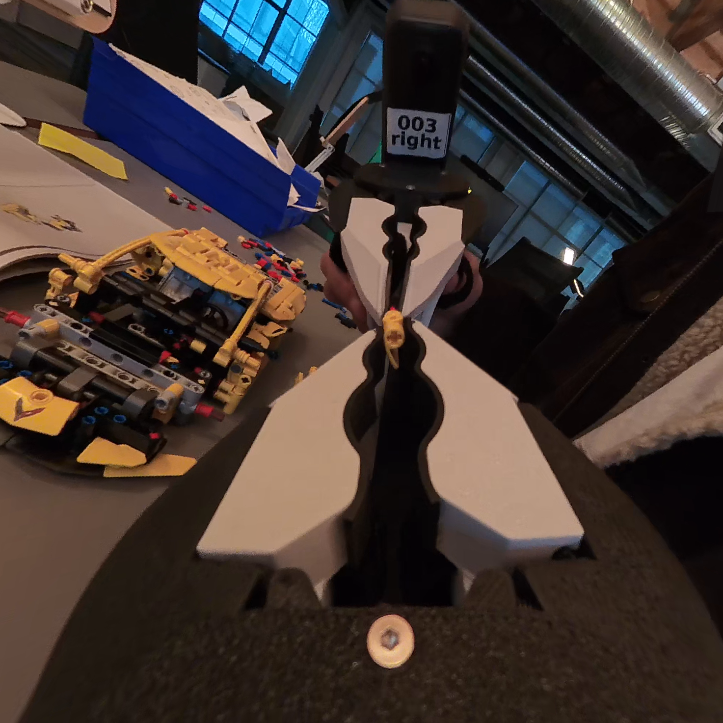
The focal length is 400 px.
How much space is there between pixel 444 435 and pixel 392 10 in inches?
9.02

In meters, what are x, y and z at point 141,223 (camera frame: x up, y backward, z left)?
(0.139, -0.425, 0.216)

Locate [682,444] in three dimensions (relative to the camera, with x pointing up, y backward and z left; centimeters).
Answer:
(-4.9, -21.5, -19.2)

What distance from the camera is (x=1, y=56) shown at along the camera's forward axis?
2663 mm

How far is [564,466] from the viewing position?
75mm

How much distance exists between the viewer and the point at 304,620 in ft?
0.17

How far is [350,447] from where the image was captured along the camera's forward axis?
0.08 meters

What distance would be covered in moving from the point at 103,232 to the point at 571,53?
5.30 metres

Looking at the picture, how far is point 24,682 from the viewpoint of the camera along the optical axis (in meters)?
0.13

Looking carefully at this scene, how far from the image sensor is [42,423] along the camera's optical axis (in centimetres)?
16.5

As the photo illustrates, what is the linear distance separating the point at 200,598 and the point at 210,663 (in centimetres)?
1.2

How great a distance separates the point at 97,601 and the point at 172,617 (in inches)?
0.47

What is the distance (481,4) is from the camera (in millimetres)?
4146

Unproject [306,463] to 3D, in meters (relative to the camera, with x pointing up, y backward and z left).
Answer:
(-0.021, -0.081, 0.010)

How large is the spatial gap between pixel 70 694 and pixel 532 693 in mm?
55

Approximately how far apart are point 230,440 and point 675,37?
4736 millimetres

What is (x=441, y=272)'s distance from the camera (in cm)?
17.9

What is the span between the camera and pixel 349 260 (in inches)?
7.41
